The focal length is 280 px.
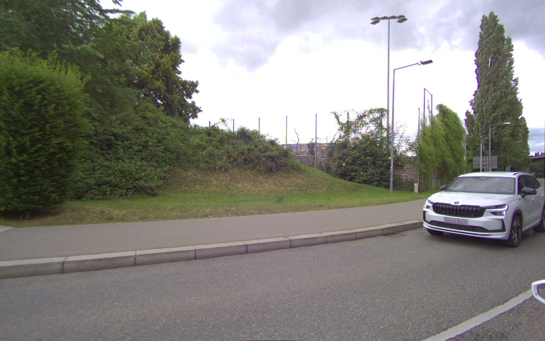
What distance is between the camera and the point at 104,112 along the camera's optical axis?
45.9 feet

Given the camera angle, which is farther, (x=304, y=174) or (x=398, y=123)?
(x=398, y=123)

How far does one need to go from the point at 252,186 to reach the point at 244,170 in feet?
6.11

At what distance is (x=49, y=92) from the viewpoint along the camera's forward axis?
23.9ft

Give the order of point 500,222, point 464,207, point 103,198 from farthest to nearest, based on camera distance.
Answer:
1. point 103,198
2. point 464,207
3. point 500,222

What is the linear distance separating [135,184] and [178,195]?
216cm

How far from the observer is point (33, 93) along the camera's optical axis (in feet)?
22.7

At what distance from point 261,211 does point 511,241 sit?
634 centimetres

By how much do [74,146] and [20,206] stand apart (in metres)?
1.99

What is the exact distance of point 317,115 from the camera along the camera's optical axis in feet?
74.9

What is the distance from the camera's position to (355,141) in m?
21.3

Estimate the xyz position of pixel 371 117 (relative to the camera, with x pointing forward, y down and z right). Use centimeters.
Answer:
(2141, -402, 740)

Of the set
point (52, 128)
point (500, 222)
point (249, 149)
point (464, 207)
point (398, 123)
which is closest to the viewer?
point (500, 222)

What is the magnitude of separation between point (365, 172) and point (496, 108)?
43.4m

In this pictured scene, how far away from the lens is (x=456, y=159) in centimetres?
3268

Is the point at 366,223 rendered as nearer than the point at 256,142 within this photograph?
Yes

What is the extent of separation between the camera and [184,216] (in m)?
7.72

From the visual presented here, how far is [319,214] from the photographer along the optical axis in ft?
28.4

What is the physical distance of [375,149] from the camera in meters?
20.5

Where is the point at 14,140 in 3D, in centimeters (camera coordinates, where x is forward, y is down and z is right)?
(678, -74, -633)

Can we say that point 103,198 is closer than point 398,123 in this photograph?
Yes

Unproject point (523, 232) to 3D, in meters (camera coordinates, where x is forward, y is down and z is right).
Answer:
(6.84, 1.40, 6.11)

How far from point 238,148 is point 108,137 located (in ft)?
25.0
